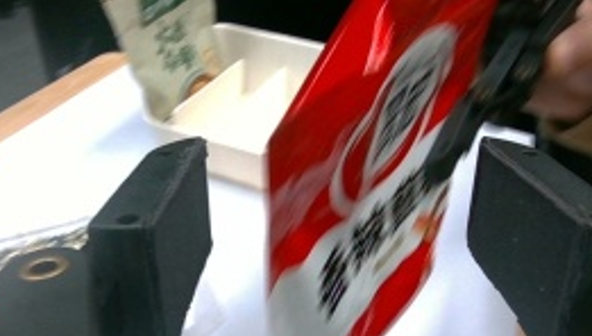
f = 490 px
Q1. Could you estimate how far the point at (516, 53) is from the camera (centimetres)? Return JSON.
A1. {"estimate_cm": 24.3}

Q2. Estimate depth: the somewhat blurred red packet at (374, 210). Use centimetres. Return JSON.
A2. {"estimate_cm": 20.0}

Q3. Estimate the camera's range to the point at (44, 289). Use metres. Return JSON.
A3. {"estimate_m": 0.068}

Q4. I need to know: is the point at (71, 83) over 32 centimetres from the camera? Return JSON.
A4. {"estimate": true}

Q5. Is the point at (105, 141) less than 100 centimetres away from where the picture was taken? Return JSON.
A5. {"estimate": true}

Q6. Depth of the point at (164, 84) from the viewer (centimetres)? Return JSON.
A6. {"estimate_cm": 46.4}

